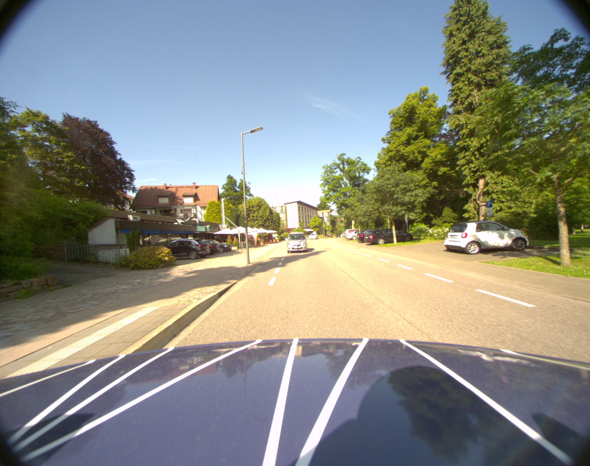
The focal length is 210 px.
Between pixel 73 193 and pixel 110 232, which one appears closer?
pixel 110 232

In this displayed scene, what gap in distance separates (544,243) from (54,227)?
2660cm

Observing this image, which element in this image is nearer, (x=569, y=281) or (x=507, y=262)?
(x=569, y=281)

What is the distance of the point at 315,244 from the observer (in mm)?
27617

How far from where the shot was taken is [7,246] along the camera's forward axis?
6243 millimetres

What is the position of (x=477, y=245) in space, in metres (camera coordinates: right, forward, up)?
(8.44, 9.65, -0.46)

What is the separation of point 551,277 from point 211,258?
17285mm

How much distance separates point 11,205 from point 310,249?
16578 millimetres

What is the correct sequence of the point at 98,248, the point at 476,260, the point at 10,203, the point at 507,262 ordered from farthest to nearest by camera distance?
the point at 98,248, the point at 476,260, the point at 507,262, the point at 10,203

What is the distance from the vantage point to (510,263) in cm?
780

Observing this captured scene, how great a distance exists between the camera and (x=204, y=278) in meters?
8.46

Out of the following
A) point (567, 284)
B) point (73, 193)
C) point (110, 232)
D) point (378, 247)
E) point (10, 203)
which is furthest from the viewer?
point (73, 193)

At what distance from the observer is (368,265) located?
31.4 ft

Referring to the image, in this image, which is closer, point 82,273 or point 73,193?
point 82,273

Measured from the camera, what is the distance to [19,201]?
6.76 metres

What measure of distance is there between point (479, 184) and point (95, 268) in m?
34.0

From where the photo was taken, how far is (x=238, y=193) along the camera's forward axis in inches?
2772

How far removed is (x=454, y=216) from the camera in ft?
95.3

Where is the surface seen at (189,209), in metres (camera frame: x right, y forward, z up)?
(-25.10, 48.99, 5.99)

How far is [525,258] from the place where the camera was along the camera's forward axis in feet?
27.7

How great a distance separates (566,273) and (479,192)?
22.3m

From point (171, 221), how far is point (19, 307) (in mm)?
21175

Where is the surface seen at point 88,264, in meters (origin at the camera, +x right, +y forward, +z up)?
(-10.43, 10.40, -1.48)
